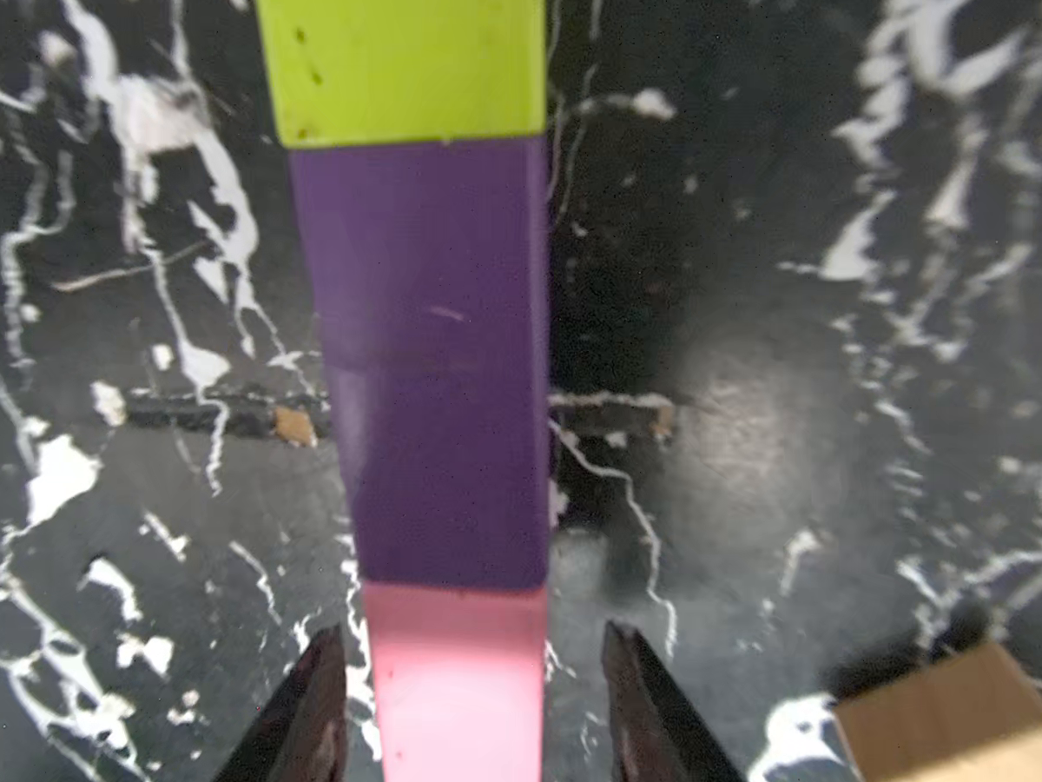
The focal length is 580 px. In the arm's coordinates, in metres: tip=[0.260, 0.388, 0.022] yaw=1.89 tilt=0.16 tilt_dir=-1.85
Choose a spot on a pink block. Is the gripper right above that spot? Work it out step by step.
Pink block: pixel (456, 644)
Where the gripper would land: (484, 656)
Gap right in the image ≈ -0.003 m
Gap up in the image ≈ 0.007 m
Image right, in the arm's axes = (cos(yaw), sin(yaw)) = (cos(1.89), sin(1.89)) = (-0.314, 0.949)
Image up, in the arm's axes = (-sin(yaw), cos(yaw)) = (-0.949, -0.314)
Move = gap right × image right + gap up × image up = -0.003 × (-0.314, 0.949) + 0.007 × (-0.949, -0.314) = (-0.006, -0.005) m
Goal = tip + move = (0.260, 0.388) + (-0.006, -0.005) = (0.254, 0.383) m
Distance to move = √((-0.006)² + (-0.005)²) = 0.008 m
Lined up (within 0.02 m)? 0.008 < 0.02, so yes
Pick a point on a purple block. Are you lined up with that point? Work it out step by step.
Purple block: pixel (421, 220)
Where the gripper would land: (484, 656)
Gap right in the image ≈ -0.007 m
Gap up in the image ≈ 0.069 m
Image right, in the arm's axes = (cos(yaw), sin(yaw)) = (cos(1.89), sin(1.89)) = (-0.314, 0.949)
Image up, in the arm's axes = (-sin(yaw), cos(yaw)) = (-0.949, -0.314)
Move = gap right × image right + gap up × image up = -0.007 × (-0.314, 0.949) + 0.069 × (-0.949, -0.314) = (-0.063, -0.028) m
Goal = tip + move = (0.260, 0.388) + (-0.063, -0.028) = (0.197, 0.360) m
Distance to move = √((-0.063)² + (-0.028)²) = 0.069 m
Lined up (within 0.02 m)? 0.069 ≥ 0.02, so no
